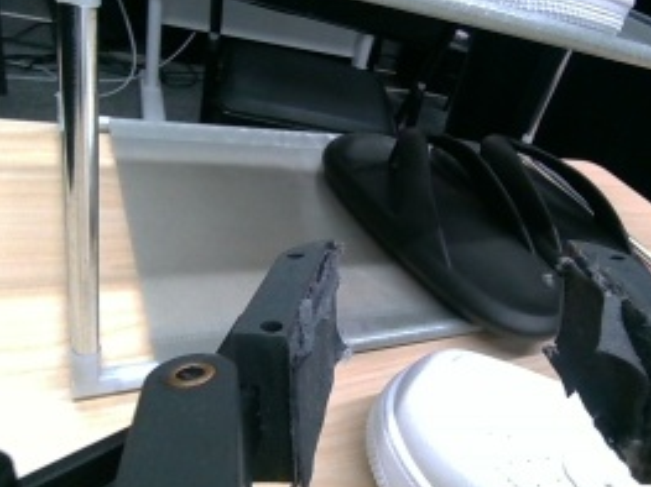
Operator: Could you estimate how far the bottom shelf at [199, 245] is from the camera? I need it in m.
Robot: Somewhere near 0.350 m.
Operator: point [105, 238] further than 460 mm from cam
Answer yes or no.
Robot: No.
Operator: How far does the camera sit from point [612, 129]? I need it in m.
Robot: Its depth is about 1.209 m.
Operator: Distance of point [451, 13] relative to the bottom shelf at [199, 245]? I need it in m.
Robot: 0.214 m or so.
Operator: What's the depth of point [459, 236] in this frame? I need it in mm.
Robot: The camera is 375 mm from point [459, 236].
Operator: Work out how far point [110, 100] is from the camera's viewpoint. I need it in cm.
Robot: 186.1 cm.
